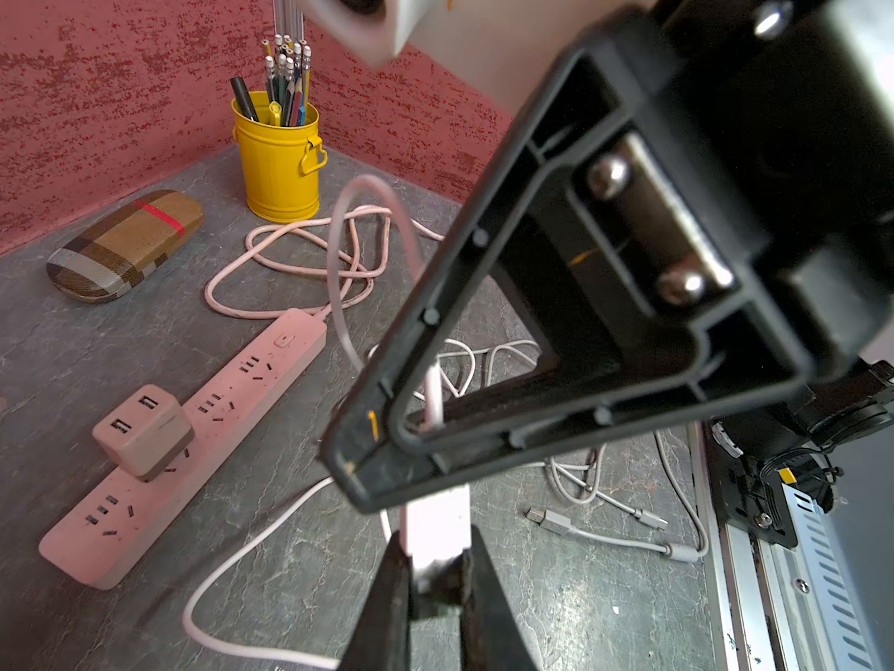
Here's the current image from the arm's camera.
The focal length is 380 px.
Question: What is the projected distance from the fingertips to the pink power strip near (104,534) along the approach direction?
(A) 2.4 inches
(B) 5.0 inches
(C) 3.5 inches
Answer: C

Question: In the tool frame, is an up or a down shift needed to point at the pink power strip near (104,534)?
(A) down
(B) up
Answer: A

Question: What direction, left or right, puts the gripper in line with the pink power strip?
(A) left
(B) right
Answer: A

